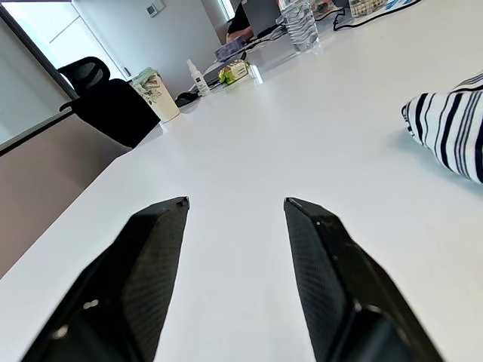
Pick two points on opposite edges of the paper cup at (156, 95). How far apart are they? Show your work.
Real size ≈ 7.9 cm
Edges: (147, 103), (166, 88)
Size in pixels = √((166 − 147)² + (103 − 88)²) = 24 px
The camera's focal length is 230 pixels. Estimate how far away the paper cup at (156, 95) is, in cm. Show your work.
Distance = focal length × real size / size in pixels = 230 × 7.9 / 24 = 75.7 cm
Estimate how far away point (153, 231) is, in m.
0.067
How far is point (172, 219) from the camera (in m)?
0.083
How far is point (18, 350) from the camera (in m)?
0.224
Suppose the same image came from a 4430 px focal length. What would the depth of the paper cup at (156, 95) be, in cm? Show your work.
Distance = focal length × real size / size in pixels = 4430 × 7.9 / 24 = 1458.2 cm
